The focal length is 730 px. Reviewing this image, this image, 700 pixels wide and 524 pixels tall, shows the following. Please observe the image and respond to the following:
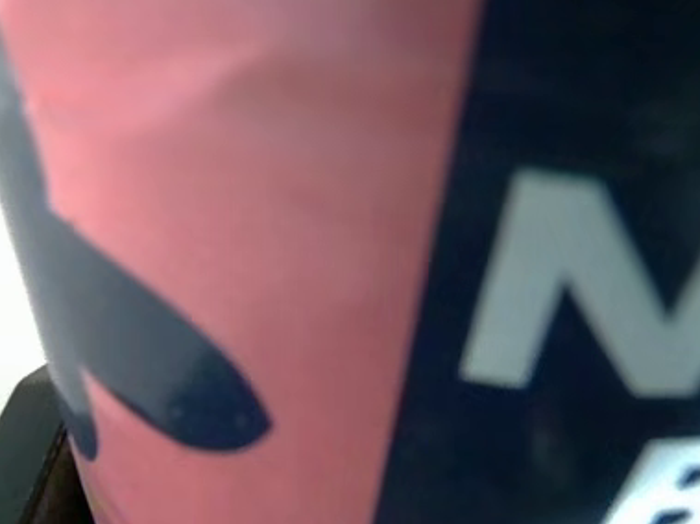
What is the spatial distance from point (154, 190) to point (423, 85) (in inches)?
0.68

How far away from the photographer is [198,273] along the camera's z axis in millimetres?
46

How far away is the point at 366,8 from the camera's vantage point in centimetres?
3.7

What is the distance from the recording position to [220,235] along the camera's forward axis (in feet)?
0.144

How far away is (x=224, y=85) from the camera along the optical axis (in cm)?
3.9

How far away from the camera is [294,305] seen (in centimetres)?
4.5

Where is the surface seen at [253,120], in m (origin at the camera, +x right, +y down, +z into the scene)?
(-0.005, -0.008, 0.040)

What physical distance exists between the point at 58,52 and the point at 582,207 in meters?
0.031

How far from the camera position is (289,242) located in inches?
1.69

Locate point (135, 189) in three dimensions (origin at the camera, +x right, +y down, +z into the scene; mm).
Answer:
(-13, -4, 44)

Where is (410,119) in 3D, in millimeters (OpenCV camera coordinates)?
(3, -8, 39)

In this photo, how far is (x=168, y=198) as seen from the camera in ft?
0.143

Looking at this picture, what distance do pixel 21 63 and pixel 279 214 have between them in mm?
19

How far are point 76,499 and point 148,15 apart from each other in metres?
0.046

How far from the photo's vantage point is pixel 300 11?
1.47 inches

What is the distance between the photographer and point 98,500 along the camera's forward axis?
6.0cm

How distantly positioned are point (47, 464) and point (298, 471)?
0.026m
